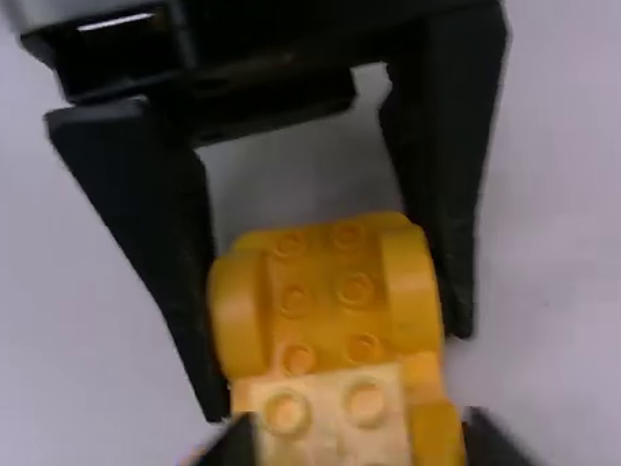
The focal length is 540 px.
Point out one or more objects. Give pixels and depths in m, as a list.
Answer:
- pale brick [338, 457]: 0.101 m

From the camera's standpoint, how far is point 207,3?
0.105 meters

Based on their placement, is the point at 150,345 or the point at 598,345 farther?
the point at 150,345

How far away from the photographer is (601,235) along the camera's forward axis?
0.155 m

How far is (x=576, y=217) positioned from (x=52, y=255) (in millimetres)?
171

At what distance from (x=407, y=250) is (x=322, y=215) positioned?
0.053 meters

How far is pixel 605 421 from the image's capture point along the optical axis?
0.130 m

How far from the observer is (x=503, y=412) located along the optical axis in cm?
13.6

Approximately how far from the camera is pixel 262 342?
0.128 metres

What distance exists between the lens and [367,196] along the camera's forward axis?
17.6 centimetres

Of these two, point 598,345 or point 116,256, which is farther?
point 116,256

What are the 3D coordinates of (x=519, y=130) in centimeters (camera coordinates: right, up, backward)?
(7.2, 3.5, -17.8)

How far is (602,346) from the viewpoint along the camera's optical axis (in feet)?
0.457

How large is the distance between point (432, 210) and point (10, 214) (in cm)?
15.2

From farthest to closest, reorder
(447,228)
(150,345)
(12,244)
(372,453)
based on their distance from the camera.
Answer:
(12,244) → (150,345) → (447,228) → (372,453)

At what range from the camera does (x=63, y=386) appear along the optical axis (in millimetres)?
162

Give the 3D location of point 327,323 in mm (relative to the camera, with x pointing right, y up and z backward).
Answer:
(4, -22, -131)

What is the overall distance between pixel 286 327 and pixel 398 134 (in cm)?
6.0
